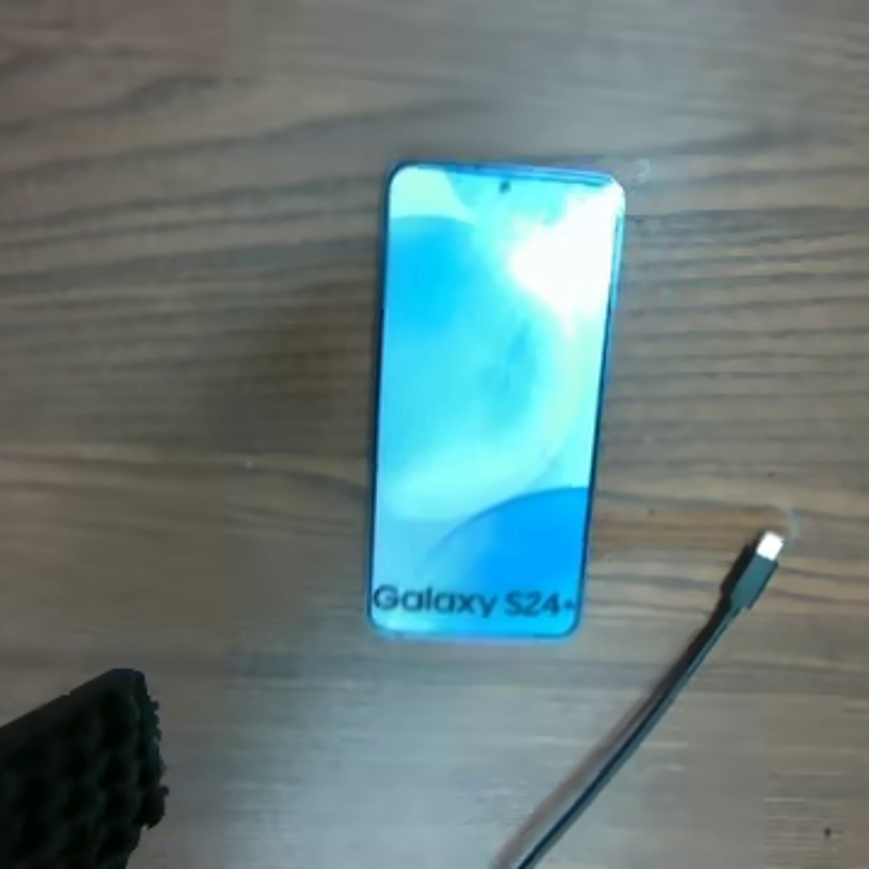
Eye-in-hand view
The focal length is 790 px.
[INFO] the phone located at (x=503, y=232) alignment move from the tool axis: left by 1 cm, up by 2 cm
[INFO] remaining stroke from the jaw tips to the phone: 18 cm
